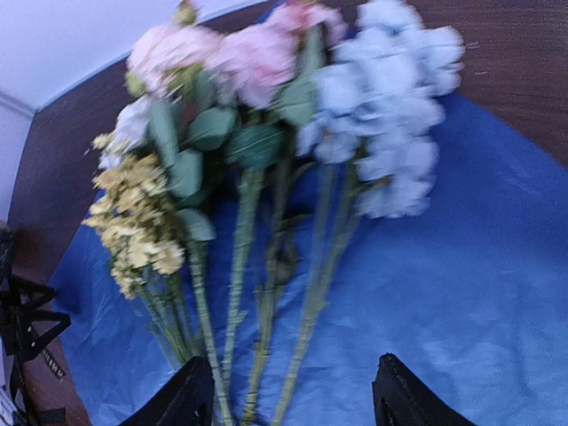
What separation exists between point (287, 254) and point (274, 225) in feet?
0.082

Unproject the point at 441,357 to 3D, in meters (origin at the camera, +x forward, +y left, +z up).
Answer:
(0.183, -0.112, -0.107)

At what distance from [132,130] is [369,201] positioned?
22.6cm

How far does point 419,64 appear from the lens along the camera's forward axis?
20.5 cm

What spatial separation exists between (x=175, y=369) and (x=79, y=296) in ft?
0.627

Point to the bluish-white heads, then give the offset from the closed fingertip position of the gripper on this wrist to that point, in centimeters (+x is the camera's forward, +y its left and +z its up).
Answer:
(390, 116), offset (8.8, -6.4, 11.5)

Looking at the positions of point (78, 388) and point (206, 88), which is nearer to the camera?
point (206, 88)

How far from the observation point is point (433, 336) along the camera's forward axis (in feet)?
0.621

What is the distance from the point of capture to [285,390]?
216 millimetres

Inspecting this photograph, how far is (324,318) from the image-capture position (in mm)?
220

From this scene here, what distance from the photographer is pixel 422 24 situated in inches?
9.71

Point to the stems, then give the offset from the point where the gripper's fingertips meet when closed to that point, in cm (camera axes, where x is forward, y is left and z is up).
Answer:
(236, 291), offset (12.9, 4.1, -0.6)

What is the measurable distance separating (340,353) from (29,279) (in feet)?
1.764

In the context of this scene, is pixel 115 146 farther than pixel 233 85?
Yes

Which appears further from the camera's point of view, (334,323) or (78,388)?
(78,388)

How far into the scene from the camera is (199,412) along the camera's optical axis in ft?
0.262

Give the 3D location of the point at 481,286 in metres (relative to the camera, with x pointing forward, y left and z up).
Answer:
(0.185, -0.141, -0.055)

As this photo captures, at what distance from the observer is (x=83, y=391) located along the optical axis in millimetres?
282

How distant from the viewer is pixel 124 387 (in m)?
0.269
